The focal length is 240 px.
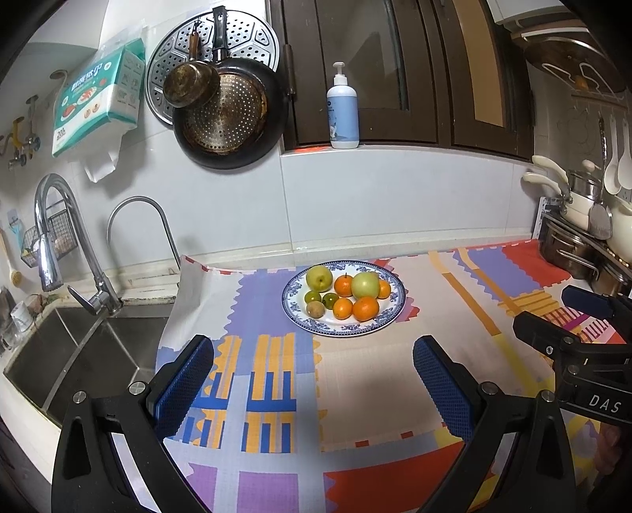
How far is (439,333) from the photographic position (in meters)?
0.33

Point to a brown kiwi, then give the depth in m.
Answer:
(315,309), 0.383 m

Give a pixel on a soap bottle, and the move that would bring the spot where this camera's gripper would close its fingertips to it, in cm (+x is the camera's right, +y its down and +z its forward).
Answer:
[343, 114], offset (5.9, -32.9, 26.5)

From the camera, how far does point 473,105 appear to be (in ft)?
1.36

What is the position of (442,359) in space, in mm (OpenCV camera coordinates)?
(52, 37, 83)

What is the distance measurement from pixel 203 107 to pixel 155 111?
0.14 meters

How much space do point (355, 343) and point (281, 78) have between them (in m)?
0.49

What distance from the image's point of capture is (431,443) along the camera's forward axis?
0.19 metres

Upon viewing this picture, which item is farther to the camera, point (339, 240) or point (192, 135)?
point (339, 240)

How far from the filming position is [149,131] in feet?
1.21

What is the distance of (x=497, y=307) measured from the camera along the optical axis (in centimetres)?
35.0

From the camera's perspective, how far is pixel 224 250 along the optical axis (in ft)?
1.72

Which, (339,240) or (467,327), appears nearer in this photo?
(467,327)

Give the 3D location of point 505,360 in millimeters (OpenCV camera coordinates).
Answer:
(282, 135, 254)

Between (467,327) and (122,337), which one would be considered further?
(122,337)

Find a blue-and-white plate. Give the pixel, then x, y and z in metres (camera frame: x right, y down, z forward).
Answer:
[389, 315], at (0.119, 0.075, 0.363)

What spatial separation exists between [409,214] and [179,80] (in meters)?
0.52

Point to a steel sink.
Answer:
[79, 355]

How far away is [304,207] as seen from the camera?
48.4 cm

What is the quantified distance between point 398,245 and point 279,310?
0.973ft

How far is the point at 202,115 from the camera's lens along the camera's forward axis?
1.104 ft
